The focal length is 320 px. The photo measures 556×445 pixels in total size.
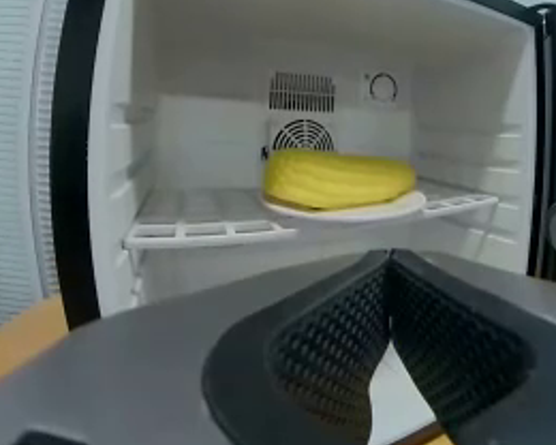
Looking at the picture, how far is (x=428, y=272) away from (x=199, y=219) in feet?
0.67

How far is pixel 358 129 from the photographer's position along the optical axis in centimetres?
40.9

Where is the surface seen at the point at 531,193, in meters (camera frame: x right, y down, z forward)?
(0.251, -0.011, 0.266)

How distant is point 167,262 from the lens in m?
0.40

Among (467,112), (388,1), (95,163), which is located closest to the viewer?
(95,163)

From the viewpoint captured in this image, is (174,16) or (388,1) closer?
(388,1)

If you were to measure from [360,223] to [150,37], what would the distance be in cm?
22.0

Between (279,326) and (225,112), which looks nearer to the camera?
(279,326)

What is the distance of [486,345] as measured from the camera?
0.230ft

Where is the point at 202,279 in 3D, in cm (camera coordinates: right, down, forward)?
(-8.9, 6.8, 41.6)

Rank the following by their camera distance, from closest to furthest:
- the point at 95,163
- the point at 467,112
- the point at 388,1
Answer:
the point at 95,163, the point at 388,1, the point at 467,112

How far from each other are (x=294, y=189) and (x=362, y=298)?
16.1cm

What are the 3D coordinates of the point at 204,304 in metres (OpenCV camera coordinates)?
(-0.019, 0.022, 0.092)

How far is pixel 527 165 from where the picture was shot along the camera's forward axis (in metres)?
0.26

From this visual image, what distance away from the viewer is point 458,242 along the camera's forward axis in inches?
14.71

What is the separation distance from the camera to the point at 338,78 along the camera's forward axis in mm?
381

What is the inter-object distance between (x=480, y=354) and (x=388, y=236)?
0.41 metres

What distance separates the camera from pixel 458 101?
1.075 ft

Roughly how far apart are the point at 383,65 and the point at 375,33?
12.0 cm

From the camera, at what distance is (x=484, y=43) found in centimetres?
25.4

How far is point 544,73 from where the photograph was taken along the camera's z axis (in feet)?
0.73

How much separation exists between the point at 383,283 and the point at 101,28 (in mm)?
175

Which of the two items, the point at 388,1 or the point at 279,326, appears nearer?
the point at 279,326
